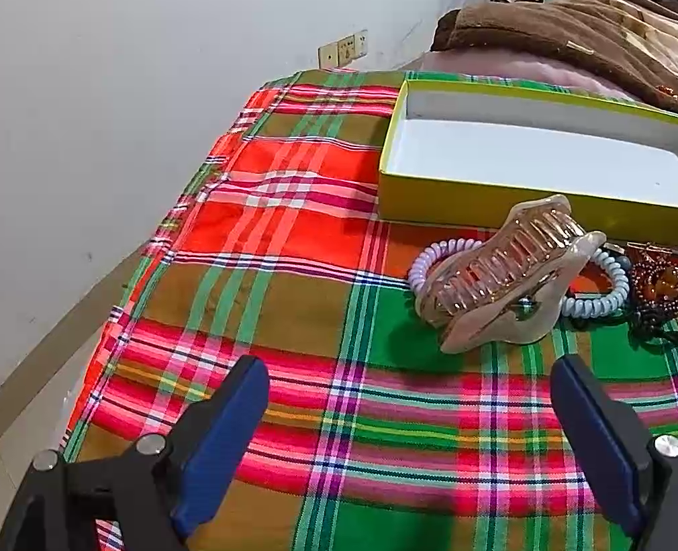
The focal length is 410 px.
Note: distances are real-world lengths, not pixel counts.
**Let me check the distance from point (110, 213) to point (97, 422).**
My estimate is 77.8 centimetres.

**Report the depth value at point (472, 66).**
50.4 centimetres from the camera.

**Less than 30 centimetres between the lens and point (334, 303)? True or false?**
true

